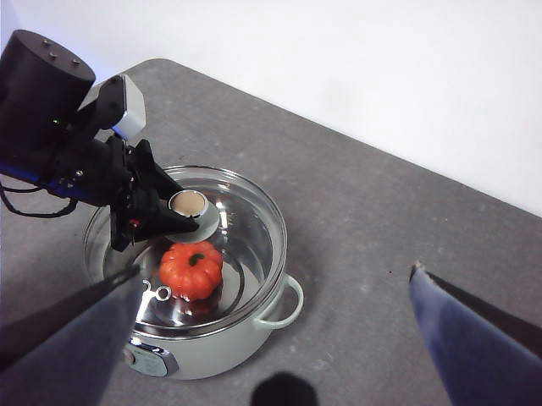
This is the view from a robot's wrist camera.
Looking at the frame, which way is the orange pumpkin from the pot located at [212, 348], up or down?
Up

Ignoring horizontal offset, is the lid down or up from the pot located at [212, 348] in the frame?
Up

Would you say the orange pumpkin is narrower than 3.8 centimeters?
No

